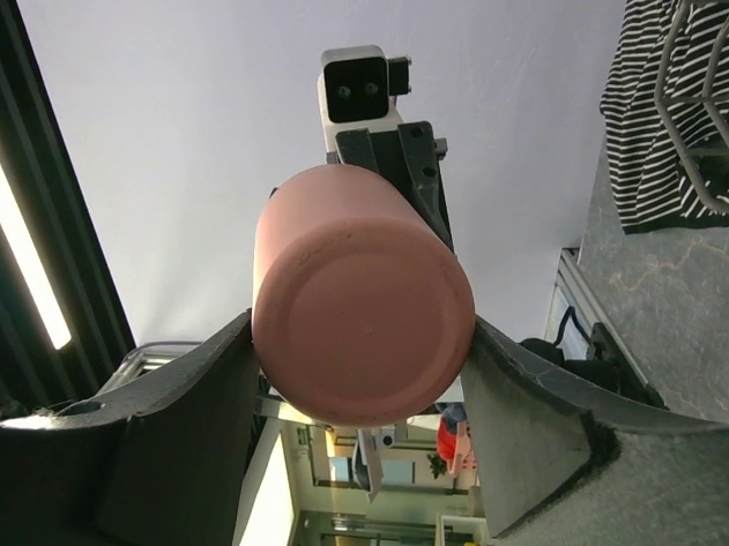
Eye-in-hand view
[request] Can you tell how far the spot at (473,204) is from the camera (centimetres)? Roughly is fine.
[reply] approximately 81 cm
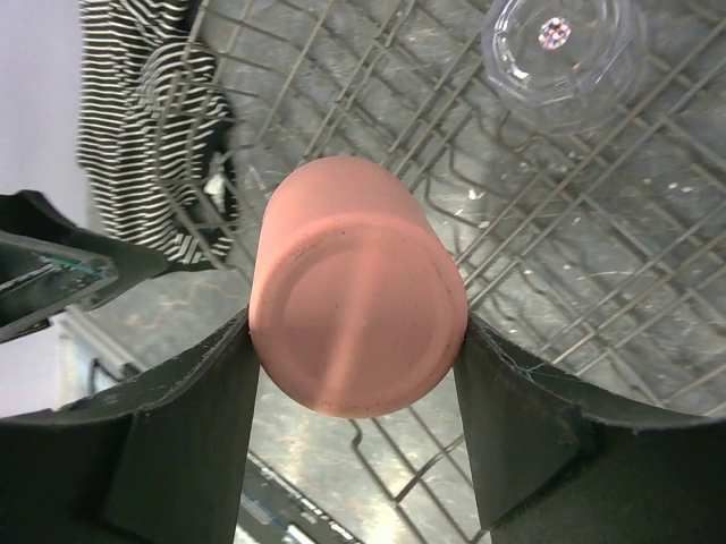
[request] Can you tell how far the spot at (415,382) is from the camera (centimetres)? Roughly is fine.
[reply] approximately 13 cm
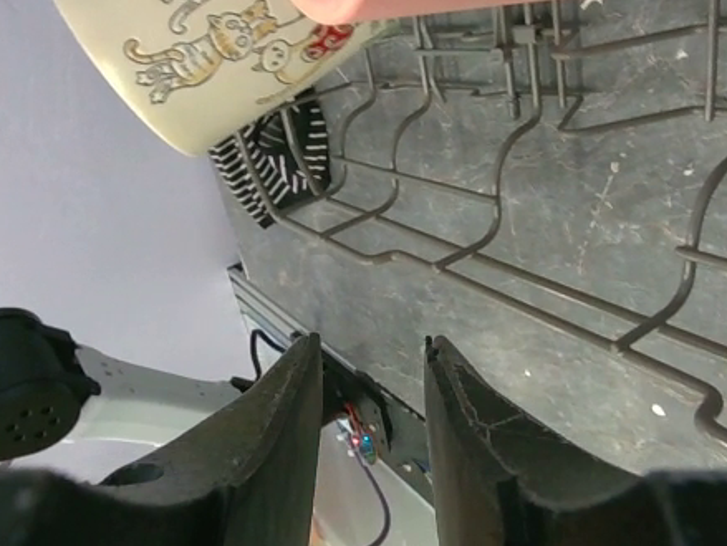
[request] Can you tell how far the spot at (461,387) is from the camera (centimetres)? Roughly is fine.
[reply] approximately 11 cm
